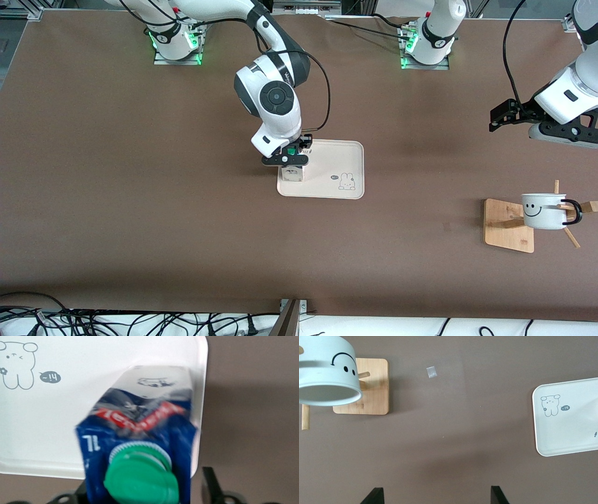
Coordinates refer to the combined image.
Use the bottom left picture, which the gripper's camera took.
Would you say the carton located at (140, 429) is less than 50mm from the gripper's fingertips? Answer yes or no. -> No.
